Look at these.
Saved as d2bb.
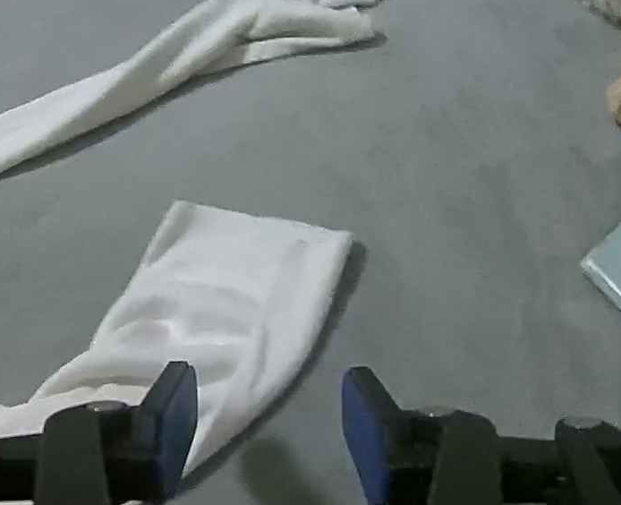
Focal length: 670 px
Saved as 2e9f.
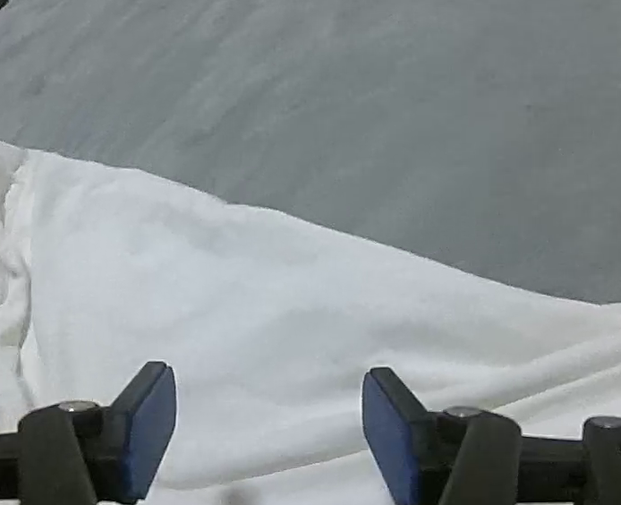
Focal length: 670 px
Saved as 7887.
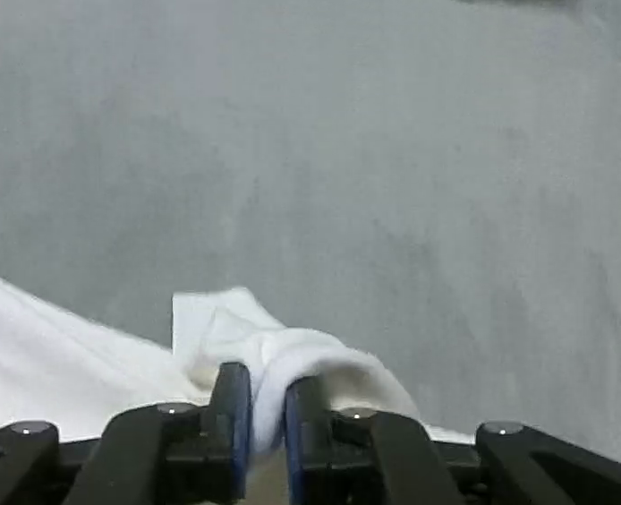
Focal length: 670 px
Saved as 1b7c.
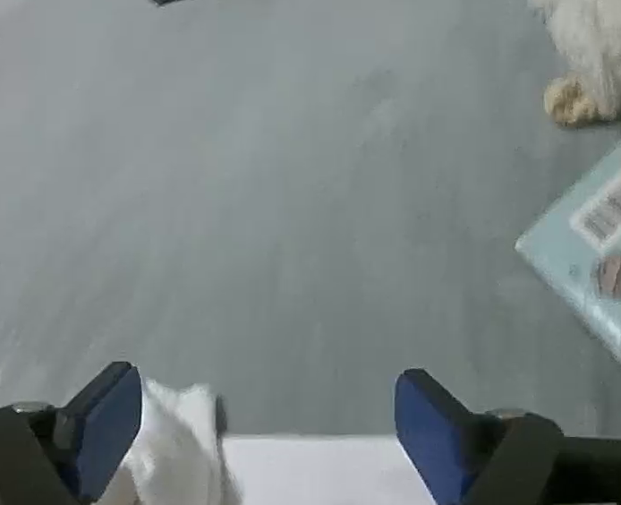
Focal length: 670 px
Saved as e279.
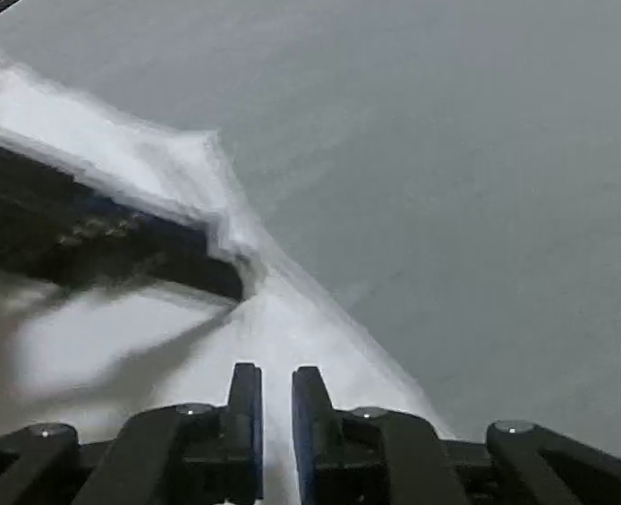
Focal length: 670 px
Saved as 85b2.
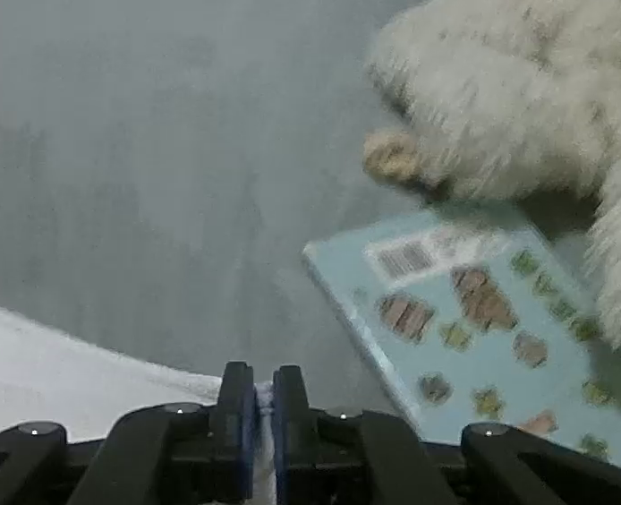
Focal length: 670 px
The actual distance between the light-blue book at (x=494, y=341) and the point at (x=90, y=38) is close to 22 centimeters.
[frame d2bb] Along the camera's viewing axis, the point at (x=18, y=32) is 44 centimeters out.
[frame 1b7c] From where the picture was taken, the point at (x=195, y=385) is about 26 centimeters away.
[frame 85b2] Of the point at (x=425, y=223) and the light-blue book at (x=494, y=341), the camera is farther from the point at (x=425, y=223).
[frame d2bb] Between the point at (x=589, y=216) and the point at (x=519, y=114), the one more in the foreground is the point at (x=589, y=216).
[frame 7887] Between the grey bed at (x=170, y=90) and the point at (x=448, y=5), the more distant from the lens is the point at (x=448, y=5).
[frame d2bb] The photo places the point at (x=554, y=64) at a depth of 23 centimeters.
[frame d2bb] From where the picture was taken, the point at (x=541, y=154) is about 21 centimeters away.
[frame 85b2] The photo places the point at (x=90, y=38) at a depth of 28 centimeters.
